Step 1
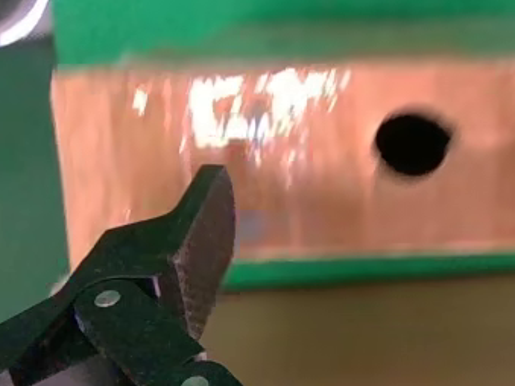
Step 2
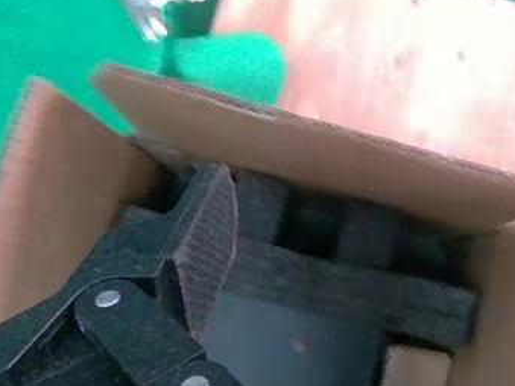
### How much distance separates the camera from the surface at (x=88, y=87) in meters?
0.532 m

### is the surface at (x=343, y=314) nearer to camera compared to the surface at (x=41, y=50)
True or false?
true

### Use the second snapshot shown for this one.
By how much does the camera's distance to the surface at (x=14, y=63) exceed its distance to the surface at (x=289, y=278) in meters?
0.099 m

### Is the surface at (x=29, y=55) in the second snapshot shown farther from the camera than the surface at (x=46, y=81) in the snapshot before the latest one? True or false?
true

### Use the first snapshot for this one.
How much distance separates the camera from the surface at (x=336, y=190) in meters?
0.244 m

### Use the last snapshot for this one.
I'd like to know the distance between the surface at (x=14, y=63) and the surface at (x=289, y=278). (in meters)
0.270 m

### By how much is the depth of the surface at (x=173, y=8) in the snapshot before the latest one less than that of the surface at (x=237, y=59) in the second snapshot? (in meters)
0.067 m

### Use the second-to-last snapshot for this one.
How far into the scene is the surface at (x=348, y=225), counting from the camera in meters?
0.246 m

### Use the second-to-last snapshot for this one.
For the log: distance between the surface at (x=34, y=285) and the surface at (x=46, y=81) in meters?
0.143 m

